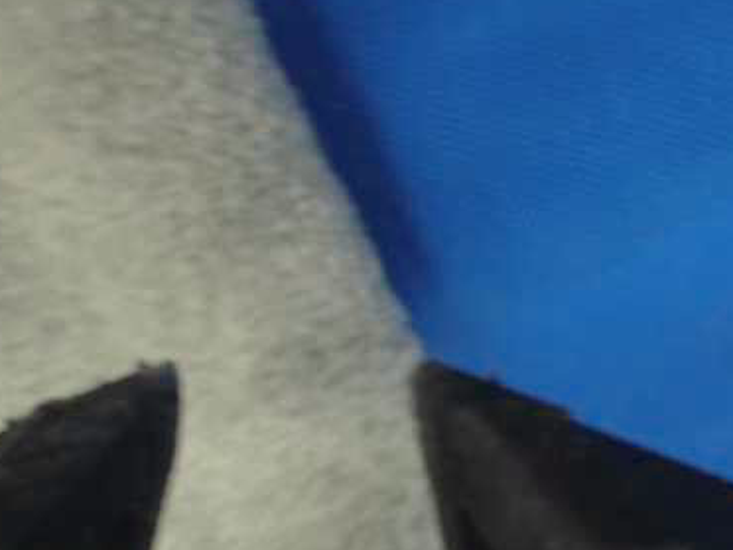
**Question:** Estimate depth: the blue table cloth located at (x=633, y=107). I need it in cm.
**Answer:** 19.4 cm

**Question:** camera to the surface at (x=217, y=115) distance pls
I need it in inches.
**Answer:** 7.5 in

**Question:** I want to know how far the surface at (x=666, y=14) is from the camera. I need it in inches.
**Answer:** 7.5 in

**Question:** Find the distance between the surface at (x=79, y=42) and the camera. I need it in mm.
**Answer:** 188 mm

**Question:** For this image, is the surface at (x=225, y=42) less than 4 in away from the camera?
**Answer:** no

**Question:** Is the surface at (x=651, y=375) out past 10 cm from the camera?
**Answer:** yes

